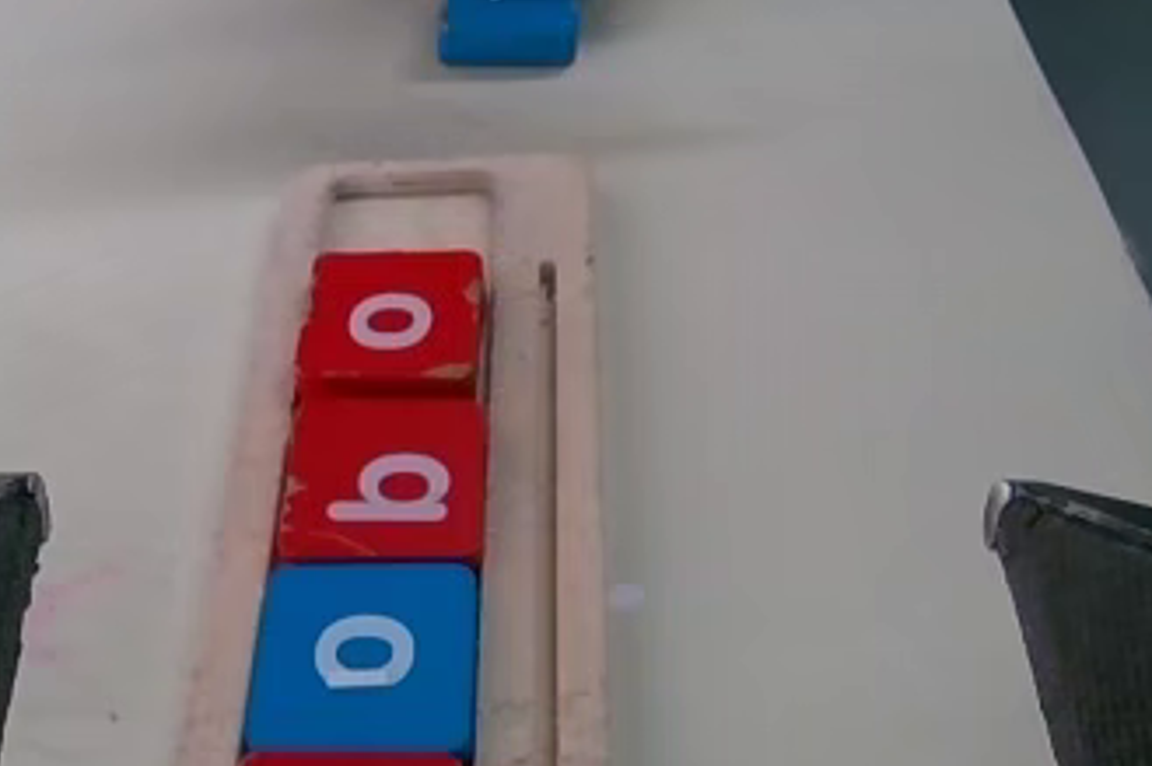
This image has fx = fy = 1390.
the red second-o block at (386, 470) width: 1.2 in
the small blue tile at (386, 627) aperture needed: 1.2 in
